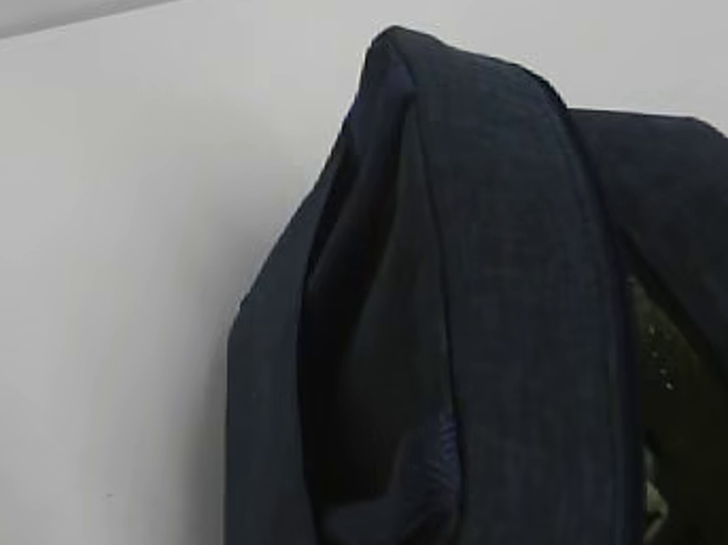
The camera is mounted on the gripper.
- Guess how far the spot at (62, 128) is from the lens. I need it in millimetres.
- 496mm
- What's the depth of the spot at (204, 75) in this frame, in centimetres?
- 53.0cm
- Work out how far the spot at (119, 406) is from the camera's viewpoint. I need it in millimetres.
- 425mm
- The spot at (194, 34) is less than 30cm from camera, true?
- No
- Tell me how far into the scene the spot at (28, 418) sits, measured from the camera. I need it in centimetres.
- 41.7cm
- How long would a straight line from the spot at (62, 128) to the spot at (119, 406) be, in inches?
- 5.9in
